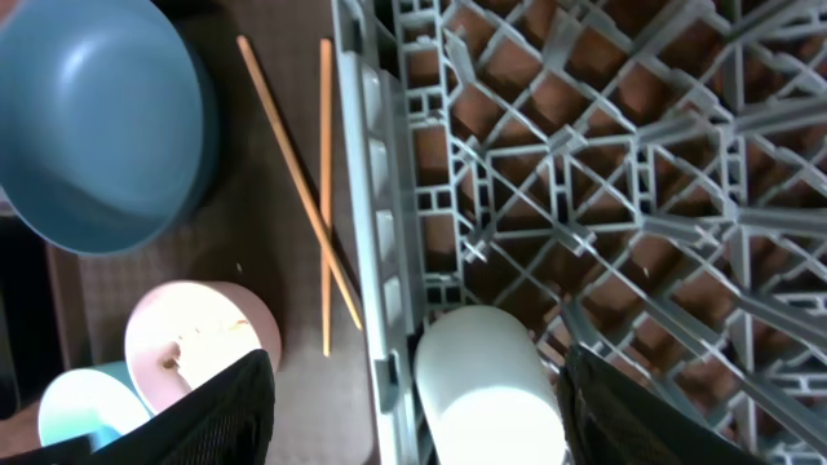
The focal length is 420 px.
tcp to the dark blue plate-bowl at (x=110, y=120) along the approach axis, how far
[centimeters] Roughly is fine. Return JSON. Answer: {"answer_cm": 29}
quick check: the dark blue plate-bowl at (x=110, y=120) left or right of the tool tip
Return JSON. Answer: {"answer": "left"}
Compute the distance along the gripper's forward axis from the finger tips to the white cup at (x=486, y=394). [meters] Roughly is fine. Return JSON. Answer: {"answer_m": 0.06}
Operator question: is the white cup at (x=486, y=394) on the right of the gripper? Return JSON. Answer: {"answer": true}
